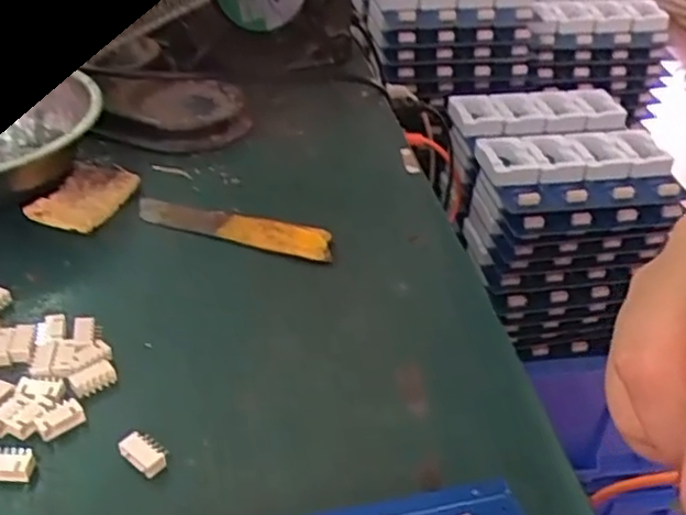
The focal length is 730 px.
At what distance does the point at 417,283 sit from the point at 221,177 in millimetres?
131

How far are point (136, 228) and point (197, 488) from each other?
6.08 inches

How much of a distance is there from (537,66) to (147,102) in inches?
19.96

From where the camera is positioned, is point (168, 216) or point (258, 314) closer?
point (258, 314)

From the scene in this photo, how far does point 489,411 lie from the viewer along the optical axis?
260 mm

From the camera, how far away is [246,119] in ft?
1.419

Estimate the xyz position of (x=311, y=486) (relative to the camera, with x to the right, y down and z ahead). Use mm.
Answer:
(-10, 75, 236)

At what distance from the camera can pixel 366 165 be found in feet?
1.321

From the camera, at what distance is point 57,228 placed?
34.1 centimetres

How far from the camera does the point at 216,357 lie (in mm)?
282

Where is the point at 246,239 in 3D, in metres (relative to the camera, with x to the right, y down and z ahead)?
(-0.045, -0.008, 0.339)

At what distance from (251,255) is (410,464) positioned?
5.13 inches

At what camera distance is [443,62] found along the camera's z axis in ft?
2.474

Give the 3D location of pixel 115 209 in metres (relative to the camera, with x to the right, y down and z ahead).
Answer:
(-0.112, -0.024, 0.358)

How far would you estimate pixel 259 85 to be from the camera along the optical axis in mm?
471

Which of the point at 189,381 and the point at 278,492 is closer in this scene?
the point at 278,492

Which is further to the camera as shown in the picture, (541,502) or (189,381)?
(189,381)

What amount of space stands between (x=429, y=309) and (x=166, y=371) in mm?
109

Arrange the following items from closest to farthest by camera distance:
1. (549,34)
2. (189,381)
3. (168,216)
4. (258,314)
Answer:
(189,381)
(258,314)
(168,216)
(549,34)

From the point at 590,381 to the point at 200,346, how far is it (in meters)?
0.514

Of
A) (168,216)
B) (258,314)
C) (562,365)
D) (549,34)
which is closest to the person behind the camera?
(258,314)

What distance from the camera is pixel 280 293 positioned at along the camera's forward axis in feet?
1.036

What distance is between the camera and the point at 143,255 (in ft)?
1.100
